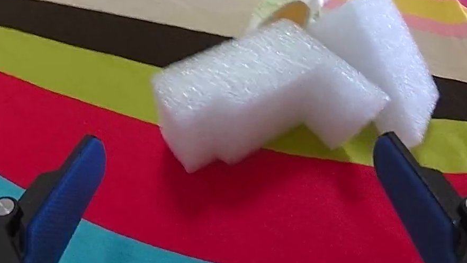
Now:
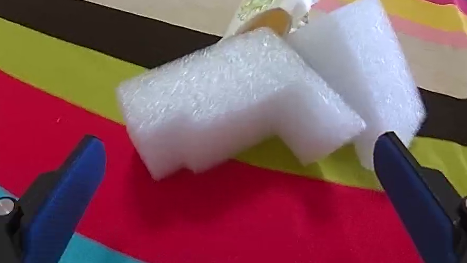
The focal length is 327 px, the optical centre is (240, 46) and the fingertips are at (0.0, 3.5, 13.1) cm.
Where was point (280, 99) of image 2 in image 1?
[307, 81]
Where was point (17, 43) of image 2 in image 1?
[34, 53]
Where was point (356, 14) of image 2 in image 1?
[368, 3]
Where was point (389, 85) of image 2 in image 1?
[405, 67]
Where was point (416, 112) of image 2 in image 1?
[432, 93]
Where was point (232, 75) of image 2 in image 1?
[261, 61]
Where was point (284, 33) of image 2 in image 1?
[303, 23]
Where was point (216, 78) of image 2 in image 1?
[246, 64]
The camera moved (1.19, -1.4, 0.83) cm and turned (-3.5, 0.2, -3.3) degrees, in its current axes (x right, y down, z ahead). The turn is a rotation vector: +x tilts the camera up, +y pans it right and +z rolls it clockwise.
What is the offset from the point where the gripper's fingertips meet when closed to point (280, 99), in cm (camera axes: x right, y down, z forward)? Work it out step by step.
In image 1: (307, 81)
Lens distortion: small
With the camera's turn undone = (307, 81) rotated by (3.5, -0.2, 3.3) degrees = (304, 65)
Parallax in y = 65 - 99 = -34 px
Pixels from centre = 65 - 46 = 19 px
Depth = (focal length · move down - pixels from centre · move ahead) / parallax = (327 · (-1.4) - 19 · 0.83) / (-34) = (-457.8 - 15.77) / (-34) = -473.57 / (-34) = 13.9 cm
Right of the camera = (x - centre x) · depth / focal length = (280 - 240) · 13.9 / 327 = 1.7 cm
Down from the camera = (y - centre y) · depth / focal length = (99 - 46) · 13.9 / 327 = 2.3 cm
Offset = (right, down, depth) - fingertips = (1.7, 2.3, 13.9) - (0.0, 3.5, 13.1) = (1.7, -1.2, 0.8) cm
Between the fingers? maybe
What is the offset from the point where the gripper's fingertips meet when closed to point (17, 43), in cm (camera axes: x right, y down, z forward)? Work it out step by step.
In image 1: (34, 53)
Lens distortion: large, but it has little effect on this depth
With the camera's turn undone = (34, 53) rotated by (3.5, -0.2, 3.3) degrees = (33, 21)
Parallax in y = 21 - 43 = -22 px
Pixels from centre = 21 - 46 = -25 px
Depth = (focal length · move down - pixels from centre · move ahead) / parallax = (327 · (-1.4) - (-25) · 0.83) / (-22) = (-457.8 - (-20.75)) / (-22) = -437.05 / (-22) = 19.9 cm
Right of the camera ≈ -16.3 cm
Down from the camera ≈ -0.2 cm
Offset = (right, down, depth) - fingertips = (-16.3, -0.2, 19.9) - (0.0, 3.5, 13.1) = (-16.3, -3.7, 6.8) cm
Between the fingers? no
